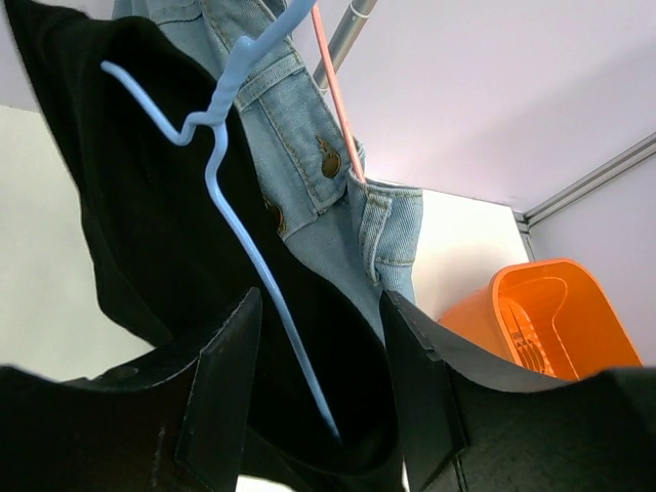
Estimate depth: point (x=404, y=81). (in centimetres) 58.8 cm.
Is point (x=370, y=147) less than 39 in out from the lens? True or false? True.
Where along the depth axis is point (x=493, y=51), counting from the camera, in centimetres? 55.6 cm.
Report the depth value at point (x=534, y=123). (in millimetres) 703 mm.
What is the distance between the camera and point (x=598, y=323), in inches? 26.7 in.
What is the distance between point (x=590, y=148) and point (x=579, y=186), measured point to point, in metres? 0.128 m.
